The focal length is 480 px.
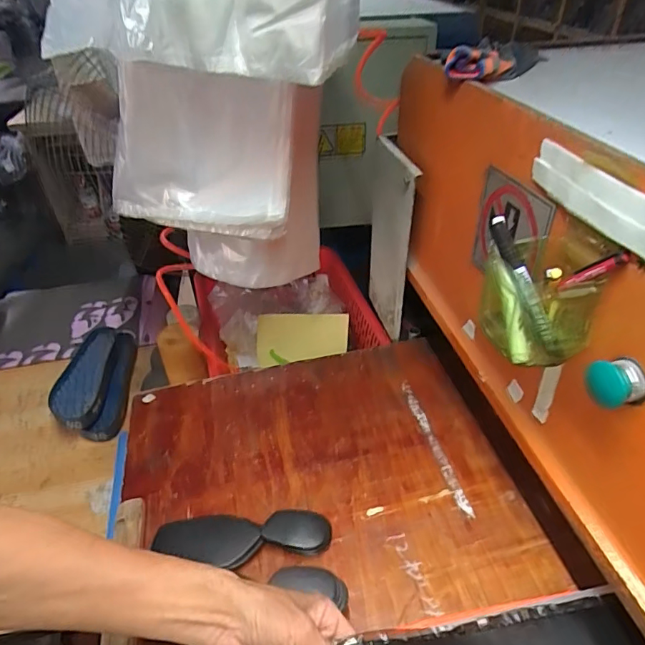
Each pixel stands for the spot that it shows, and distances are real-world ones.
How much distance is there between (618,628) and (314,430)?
1.366ft

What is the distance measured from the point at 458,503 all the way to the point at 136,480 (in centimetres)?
42.7

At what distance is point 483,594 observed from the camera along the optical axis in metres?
0.530

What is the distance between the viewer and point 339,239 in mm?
1380

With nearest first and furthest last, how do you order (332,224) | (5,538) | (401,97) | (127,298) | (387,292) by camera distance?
(5,538) < (401,97) < (387,292) < (332,224) < (127,298)

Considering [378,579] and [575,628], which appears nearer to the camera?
[575,628]

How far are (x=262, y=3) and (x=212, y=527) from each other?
0.527 m

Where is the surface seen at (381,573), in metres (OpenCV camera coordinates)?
(0.068, 0.288, 0.551)

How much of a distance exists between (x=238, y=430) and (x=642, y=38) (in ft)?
2.851

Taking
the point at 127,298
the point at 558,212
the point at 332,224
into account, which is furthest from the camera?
the point at 127,298

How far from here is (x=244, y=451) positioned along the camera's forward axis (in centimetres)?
68.3

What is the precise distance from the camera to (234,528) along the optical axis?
568mm

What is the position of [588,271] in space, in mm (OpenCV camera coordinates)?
(214, -41, 387)

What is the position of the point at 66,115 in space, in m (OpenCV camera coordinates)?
(-1.194, -0.967, 2.248)

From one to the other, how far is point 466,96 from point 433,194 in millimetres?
156

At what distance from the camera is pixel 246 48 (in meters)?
0.359

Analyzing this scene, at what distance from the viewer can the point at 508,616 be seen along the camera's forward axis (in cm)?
44.5

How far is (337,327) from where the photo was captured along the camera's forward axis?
103.3cm

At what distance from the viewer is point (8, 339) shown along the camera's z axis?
1.819 metres

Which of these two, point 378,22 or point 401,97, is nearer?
point 401,97

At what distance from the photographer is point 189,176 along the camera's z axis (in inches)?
21.09

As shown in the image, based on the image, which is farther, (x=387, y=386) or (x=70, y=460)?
(x=70, y=460)

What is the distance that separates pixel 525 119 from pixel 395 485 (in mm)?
458
